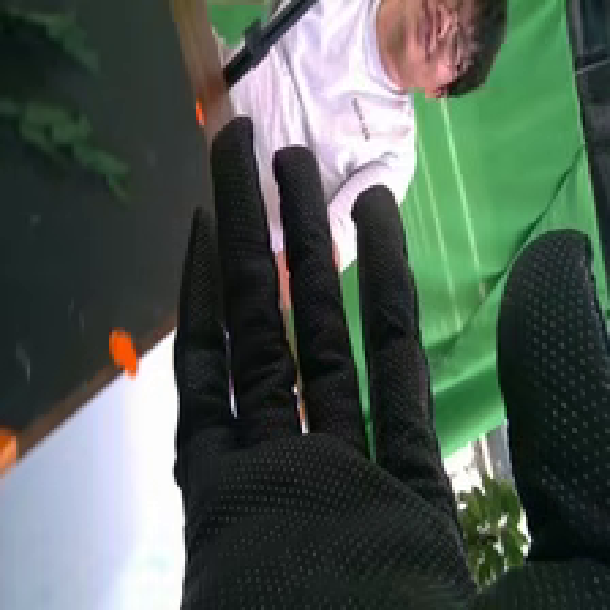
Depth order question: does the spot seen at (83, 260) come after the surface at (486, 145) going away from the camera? No
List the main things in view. Black glove, person, white t-shirt, green backdrop, leafy plant, dark board, orange spots
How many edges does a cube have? 12 edges
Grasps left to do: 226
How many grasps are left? There are 226 grasps left to do.
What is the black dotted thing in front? A gloved hand
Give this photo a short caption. Black-gloved hand reaching out before a green backdrop
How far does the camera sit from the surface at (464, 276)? 144.7 cm
